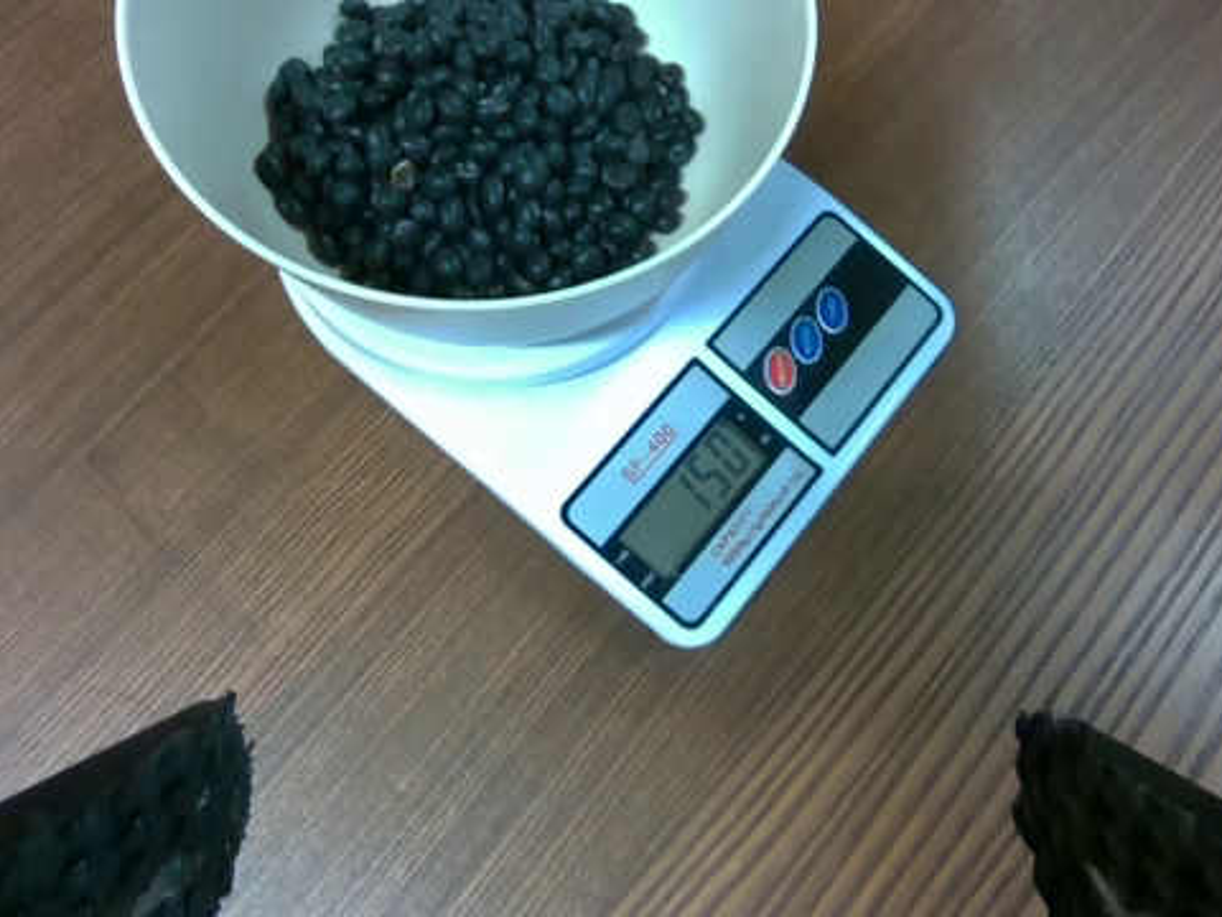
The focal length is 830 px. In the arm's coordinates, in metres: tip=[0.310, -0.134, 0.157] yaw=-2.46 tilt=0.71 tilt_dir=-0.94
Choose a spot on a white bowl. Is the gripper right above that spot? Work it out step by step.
White bowl: pixel (204, 49)
Where the gripper would land: (626, 705)
Offset right in the picture ≈ -0.114 m
Offset up in the picture ≈ 0.167 m
Picture right, in the arm's axes = (cos(yaw), sin(yaw)) = (cos(-2.46), sin(-2.46)) = (-0.777, -0.630)
Picture up, in the arm's axes = (-sin(yaw), cos(yaw)) = (0.630, -0.777)
Move = offset right × picture right + offset up × picture up = -0.114 × (-0.777, -0.630) + 0.167 × (0.630, -0.777) = (0.194, -0.058) m
New position = tip + move = (0.310, -0.134) + (0.194, -0.058) = (0.504, -0.192) m
Distance to move = √(0.194² + (-0.058)²) = 0.202 m
Lined up (within 0.02 m)? 0.202 ≥ 0.02, so no
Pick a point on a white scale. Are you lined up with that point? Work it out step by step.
White scale: pixel (675, 436)
Where the gripper would land: (626, 705)
Offset right in the picture ≈ 0.014 m
Offset up in the picture ≈ 0.083 m
Picture right, in the arm's axes = (cos(yaw), sin(yaw)) = (cos(-2.46), sin(-2.46)) = (-0.777, -0.630)
Picture up, in the arm's axes = (-sin(yaw), cos(yaw)) = (0.630, -0.777)
Move = offset right × picture right + offset up × picture up = 0.014 × (-0.777, -0.630) + 0.083 × (0.630, -0.777) = (0.041, -0.073) m
New position = tip + move = (0.310, -0.134) + (0.041, -0.073) = (0.351, -0.207) m
Distance to move = √(0.041² + (-0.073)²) = 0.084 m
Lined up (within 0.02 m)? 0.084 ≥ 0.02, so no
